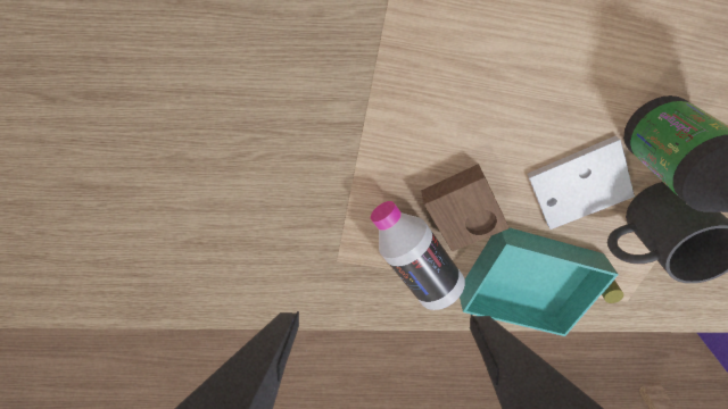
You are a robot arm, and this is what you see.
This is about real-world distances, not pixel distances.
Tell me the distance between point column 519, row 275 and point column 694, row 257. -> 18.0 centimeters
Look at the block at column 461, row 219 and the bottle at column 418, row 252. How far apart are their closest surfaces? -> 0.6 centimeters
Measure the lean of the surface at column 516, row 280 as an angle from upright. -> 90 deg
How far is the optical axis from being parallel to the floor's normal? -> 34 deg
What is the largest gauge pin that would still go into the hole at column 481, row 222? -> 3.3 centimeters
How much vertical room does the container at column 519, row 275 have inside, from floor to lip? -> 3.3 centimeters
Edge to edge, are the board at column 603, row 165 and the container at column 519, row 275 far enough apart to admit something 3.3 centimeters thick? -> No
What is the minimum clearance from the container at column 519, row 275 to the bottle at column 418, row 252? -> 1.8 centimeters
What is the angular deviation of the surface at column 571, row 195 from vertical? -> 90 deg
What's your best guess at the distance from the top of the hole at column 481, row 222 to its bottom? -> 0.8 centimeters
